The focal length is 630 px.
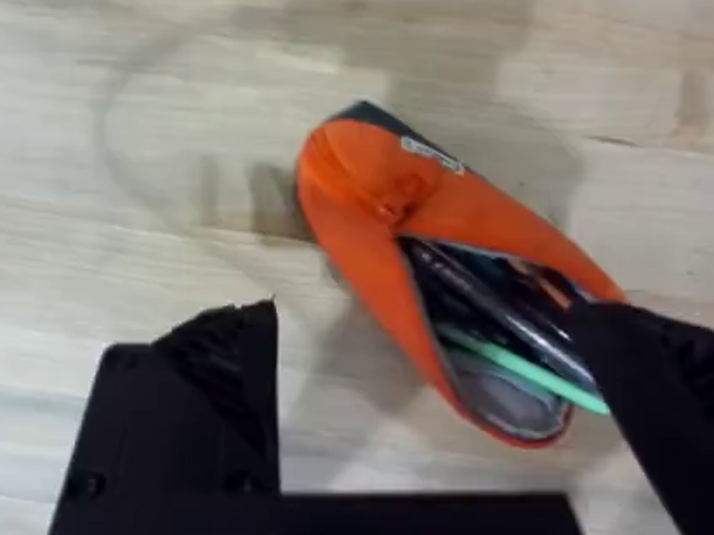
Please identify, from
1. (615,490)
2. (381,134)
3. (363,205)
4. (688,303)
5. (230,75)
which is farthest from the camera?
(615,490)

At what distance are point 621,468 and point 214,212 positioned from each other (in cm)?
33.6

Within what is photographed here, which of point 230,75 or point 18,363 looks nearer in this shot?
point 230,75

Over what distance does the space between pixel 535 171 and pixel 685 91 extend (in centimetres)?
9.6

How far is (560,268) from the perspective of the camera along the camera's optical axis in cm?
32.3

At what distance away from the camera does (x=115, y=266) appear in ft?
1.350

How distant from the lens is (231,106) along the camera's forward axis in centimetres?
39.1

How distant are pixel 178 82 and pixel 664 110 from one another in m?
0.297

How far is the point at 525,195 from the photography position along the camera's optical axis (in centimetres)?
41.8

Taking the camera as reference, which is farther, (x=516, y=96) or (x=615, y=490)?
(x=615, y=490)

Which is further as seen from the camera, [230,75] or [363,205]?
[230,75]

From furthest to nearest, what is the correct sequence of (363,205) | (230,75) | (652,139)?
(652,139)
(230,75)
(363,205)

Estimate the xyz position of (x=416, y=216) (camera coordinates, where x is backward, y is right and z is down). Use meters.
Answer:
(-0.320, 0.029, -0.025)

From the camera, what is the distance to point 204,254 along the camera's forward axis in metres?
0.414

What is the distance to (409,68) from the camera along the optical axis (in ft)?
1.290

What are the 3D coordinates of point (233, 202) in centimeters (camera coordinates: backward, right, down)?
(-40.6, -8.1, -4.3)

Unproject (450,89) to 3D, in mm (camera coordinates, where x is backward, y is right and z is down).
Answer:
(-398, 56, -109)

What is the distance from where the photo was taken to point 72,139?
38.9 centimetres

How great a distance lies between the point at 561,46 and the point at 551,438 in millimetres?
231

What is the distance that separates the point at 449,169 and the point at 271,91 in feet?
0.403

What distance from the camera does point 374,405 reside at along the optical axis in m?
0.448

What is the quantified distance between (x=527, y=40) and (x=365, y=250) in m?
0.168

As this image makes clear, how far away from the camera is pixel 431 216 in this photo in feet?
1.054
